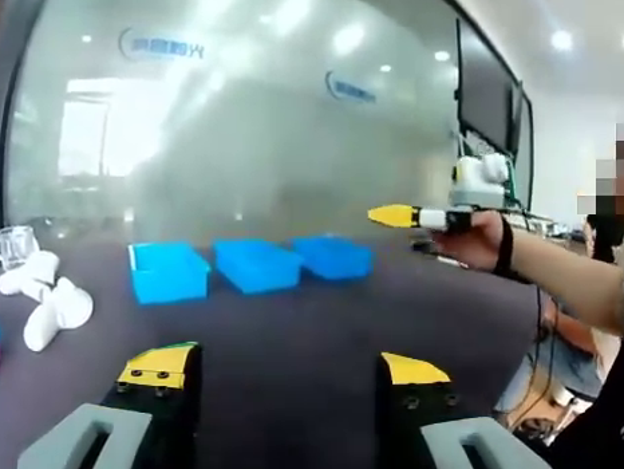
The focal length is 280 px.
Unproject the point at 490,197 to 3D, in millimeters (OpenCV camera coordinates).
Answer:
(224, -45, 302)

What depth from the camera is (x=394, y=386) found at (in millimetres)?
85

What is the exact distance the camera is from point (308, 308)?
1.363ft

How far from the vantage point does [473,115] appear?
72.0 centimetres

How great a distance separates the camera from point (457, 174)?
13.01 inches

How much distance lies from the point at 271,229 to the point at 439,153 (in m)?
0.980

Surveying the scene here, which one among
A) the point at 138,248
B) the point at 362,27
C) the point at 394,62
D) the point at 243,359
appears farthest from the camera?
the point at 394,62

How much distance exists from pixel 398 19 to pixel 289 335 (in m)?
1.346

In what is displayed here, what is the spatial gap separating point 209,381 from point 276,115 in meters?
0.719

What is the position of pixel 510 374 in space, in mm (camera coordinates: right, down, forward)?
(239, 165, 245)

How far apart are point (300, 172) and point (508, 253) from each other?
653 mm

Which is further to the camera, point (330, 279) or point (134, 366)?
point (330, 279)

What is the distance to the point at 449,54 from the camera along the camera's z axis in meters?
1.255

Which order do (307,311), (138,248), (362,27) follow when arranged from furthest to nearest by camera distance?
(362,27) → (138,248) → (307,311)

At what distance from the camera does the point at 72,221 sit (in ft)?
1.650

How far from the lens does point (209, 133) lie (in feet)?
2.183

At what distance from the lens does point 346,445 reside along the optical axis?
16.9 cm

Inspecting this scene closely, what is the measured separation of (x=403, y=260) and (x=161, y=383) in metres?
0.749

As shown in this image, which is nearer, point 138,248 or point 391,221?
point 391,221

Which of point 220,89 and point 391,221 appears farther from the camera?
point 220,89

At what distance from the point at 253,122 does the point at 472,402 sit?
77.1 centimetres

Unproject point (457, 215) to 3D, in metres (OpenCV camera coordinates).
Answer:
(0.175, -0.023, 0.309)

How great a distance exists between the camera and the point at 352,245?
640 mm
